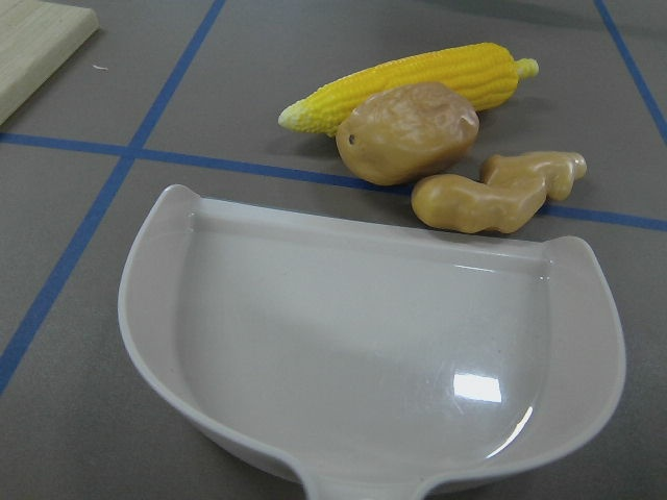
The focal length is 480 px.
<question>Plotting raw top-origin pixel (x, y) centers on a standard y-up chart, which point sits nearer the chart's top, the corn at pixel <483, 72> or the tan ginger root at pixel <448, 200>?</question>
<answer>The tan ginger root</answer>
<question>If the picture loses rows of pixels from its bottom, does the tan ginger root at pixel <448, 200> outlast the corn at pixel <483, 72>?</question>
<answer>No</answer>
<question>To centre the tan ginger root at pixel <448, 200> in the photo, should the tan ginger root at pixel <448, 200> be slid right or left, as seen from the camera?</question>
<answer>Left</answer>
